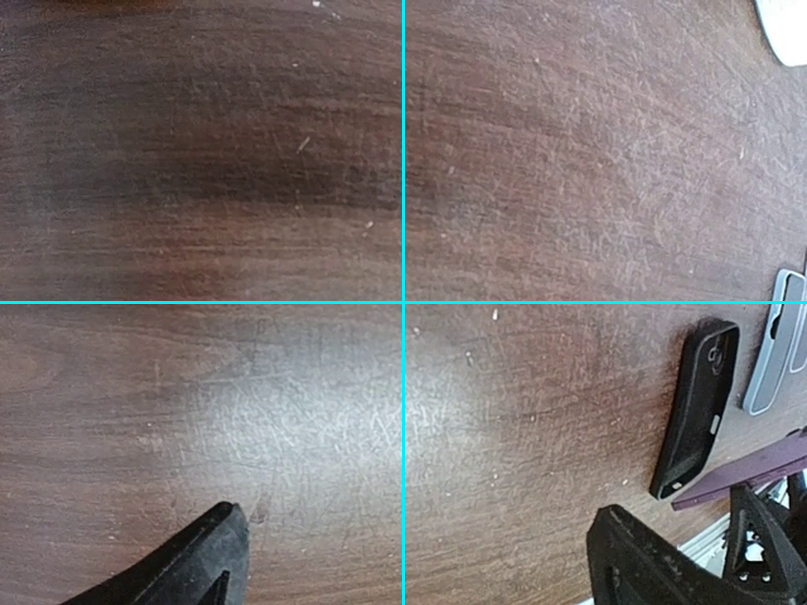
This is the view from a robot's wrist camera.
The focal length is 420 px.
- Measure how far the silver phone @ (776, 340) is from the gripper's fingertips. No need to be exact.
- 419 millimetres
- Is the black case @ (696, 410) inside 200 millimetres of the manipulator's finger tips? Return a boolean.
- False
